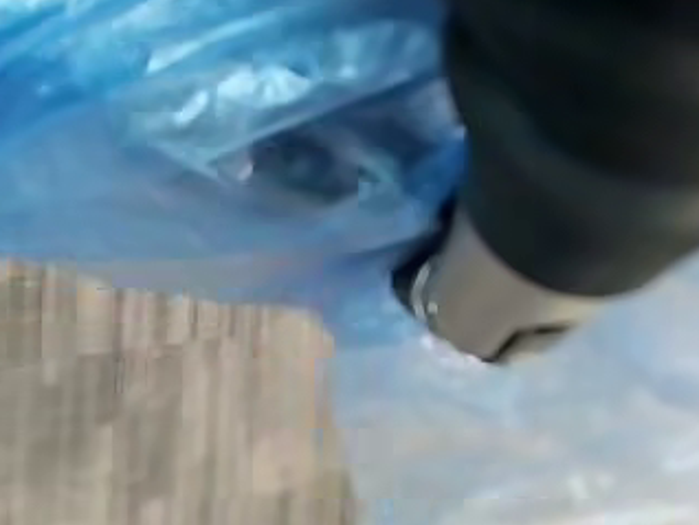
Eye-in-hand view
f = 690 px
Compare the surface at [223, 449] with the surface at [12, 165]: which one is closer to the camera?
Closer: the surface at [12, 165]
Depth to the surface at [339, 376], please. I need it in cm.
Roughly 14.5 cm.
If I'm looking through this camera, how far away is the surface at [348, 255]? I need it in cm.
10.4 cm.
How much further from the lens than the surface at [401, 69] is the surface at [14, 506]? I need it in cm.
Close to 59.9 cm.
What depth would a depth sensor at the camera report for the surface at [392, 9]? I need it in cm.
Around 7.8 cm.
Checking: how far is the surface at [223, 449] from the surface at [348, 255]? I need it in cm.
My estimate is 74.0 cm.
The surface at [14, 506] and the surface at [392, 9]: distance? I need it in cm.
About 72.2 cm, straight-line.
